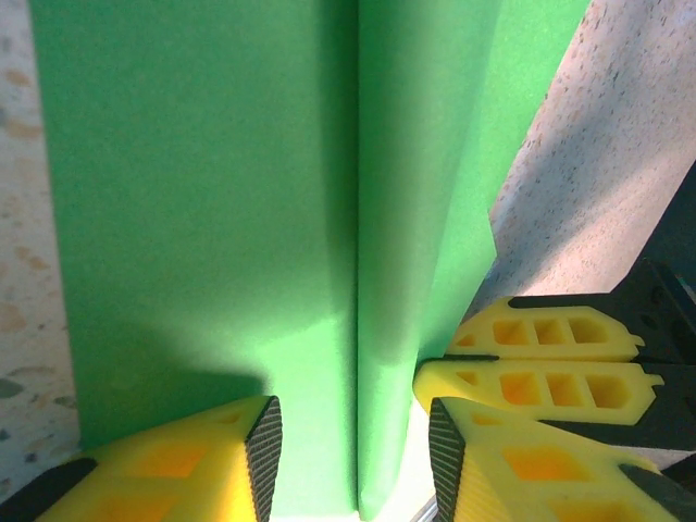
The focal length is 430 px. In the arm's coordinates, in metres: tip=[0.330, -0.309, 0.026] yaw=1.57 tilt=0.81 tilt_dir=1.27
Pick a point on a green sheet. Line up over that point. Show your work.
Green sheet: pixel (211, 173)
Going straight down, the gripper lands at: (315, 380)
Error right in the image ~ -0.012 m
Error up in the image ~ 0.058 m
Image right, in the arm's axes = (cos(yaw), sin(yaw)) = (cos(1.57), sin(1.57)) = (0.001, 1.000)
Image up, in the arm's axes = (-sin(yaw), cos(yaw)) = (-1.000, 0.001)
Move = error right * image right + error up * image up = -0.012 * (0.001, 1.000) + 0.058 * (-1.000, 0.001) = (-0.058, -0.012) m
New position = tip + move = (0.330, -0.309) + (-0.058, -0.012) = (0.272, -0.321) m
Distance to move = sqrt((-0.058)**2 + (-0.012)**2) = 0.059 m
Lined up already (within 0.02 m)? 0.059 >= 0.02, so no
